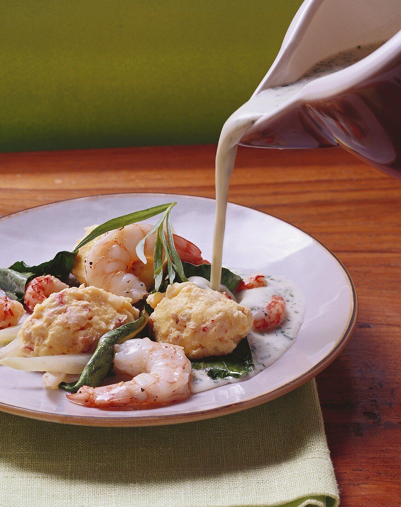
direct distance the tarragon sprig at (163, 251)–the shrimp at (147, 380):
12.7 cm
depth of the shrimp at (147, 380):
48.6 cm
the crumbly dumpling at (73, 321) depth estimate:
52.4 cm
closer one (the point at (18, 425), the tarragon sprig):
the point at (18, 425)
depth to the point at (144, 235):
59.4 cm
the point at (395, 111) distance from viewpoint:
42.5 cm
